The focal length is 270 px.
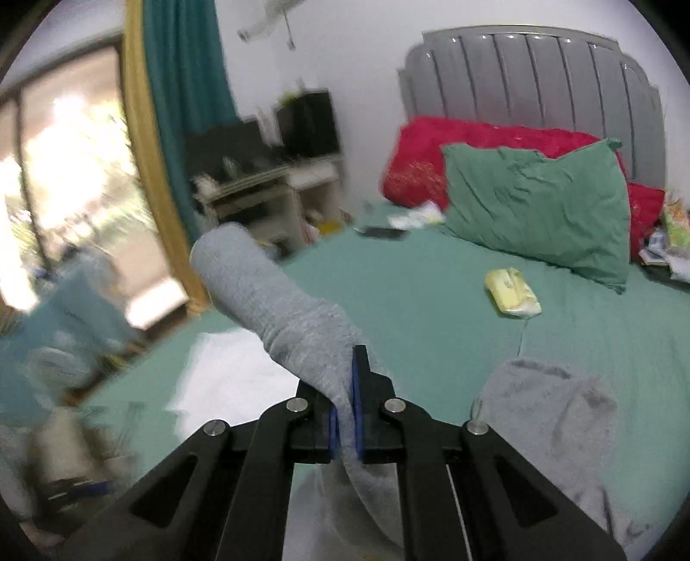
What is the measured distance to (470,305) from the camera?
0.536 metres

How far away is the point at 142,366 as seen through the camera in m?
0.539

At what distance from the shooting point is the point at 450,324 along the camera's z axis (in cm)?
50.1

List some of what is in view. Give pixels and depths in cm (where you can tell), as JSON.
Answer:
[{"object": "grey sweatshirt", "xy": [276, 302]}, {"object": "grey ribbed headboard", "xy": [538, 73]}, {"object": "bed", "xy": [431, 302], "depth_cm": 57.4}, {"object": "green pillow", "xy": [538, 207], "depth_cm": 56.4}, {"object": "red pillow", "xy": [431, 156], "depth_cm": 93.5}, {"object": "yellow packet", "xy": [510, 294], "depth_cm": 48.3}]

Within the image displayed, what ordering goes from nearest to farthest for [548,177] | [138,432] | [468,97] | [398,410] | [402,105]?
[398,410] < [138,432] < [548,177] < [468,97] < [402,105]

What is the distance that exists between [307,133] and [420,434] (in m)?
1.657

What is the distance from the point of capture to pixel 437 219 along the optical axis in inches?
36.56

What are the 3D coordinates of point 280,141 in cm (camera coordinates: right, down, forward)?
(-40.7, -101.4, 164.4)

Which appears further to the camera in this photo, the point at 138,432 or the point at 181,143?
the point at 181,143

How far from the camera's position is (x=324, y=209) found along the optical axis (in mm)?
1723

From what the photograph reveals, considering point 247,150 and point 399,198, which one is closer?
point 399,198

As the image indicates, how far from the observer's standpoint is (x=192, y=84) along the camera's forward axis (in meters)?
1.059

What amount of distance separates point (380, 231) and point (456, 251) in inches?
12.93

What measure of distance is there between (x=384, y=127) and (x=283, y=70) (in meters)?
1.037

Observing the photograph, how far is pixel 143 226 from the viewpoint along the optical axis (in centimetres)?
160.7

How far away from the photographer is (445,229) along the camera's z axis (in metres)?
0.892

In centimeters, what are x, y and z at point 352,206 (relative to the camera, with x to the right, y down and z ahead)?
(8.8, -55.5, 179.9)

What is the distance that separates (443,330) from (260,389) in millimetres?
352
